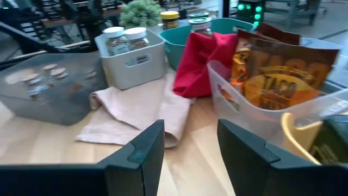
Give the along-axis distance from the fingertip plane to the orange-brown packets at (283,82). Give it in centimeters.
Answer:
About 9.0 centimeters.
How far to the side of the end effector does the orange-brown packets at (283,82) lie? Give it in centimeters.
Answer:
My estimate is 10.9 centimeters right.
